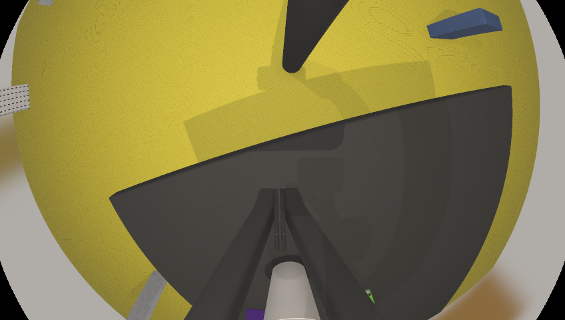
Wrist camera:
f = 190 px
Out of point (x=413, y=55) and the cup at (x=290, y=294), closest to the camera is the cup at (x=290, y=294).
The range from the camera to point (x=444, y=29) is 55.9 cm.
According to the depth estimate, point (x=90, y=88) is 73.8 cm from the camera.
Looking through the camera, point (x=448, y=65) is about 75.1 cm away.
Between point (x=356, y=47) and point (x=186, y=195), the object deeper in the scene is point (x=356, y=47).
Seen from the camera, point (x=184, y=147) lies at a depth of 89.5 cm.
